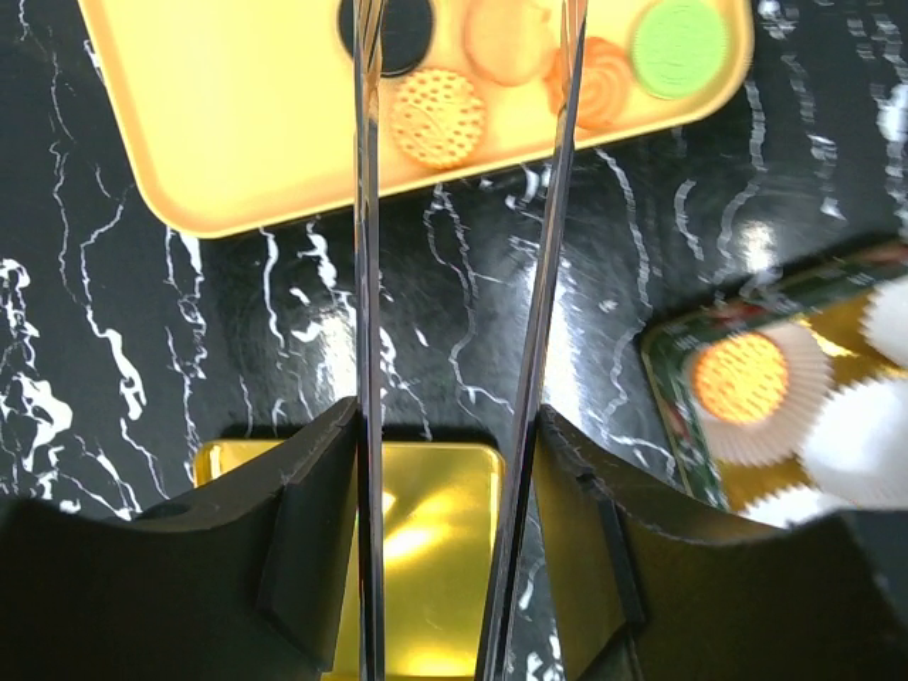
If I poke the orange tray near [231, 91] on its right side, will it slide toward the centre of the photo? -> No.
Want the orange tray near [231, 91] closer to the image centre? Push it from which side, right or left? -> Left.
